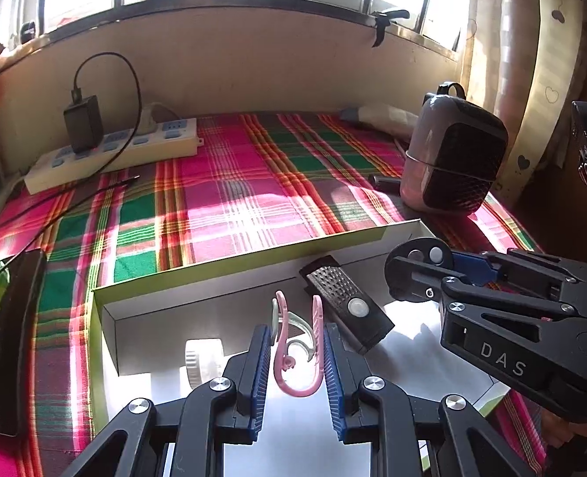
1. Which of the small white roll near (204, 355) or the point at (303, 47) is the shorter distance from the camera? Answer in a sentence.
The small white roll near (204, 355) and the point at (303, 47) differ in depth, and the closer of them is the small white roll near (204, 355).
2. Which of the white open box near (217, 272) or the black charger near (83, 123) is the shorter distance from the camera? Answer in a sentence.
The white open box near (217, 272) and the black charger near (83, 123) differ in depth, and the closer of them is the white open box.
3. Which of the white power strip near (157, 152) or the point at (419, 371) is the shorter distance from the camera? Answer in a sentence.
The white power strip near (157, 152) and the point at (419, 371) differ in depth, and the closer of them is the point at (419, 371).
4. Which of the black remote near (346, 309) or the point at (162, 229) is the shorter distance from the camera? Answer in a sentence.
The black remote near (346, 309) and the point at (162, 229) differ in depth, and the closer of them is the black remote near (346, 309).
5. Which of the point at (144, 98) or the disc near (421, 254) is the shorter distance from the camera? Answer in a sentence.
The point at (144, 98) and the disc near (421, 254) differ in depth, and the closer of them is the disc near (421, 254).
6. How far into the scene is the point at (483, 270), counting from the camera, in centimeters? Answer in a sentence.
The estimated depth of the point at (483, 270) from the camera is 13.3 cm.
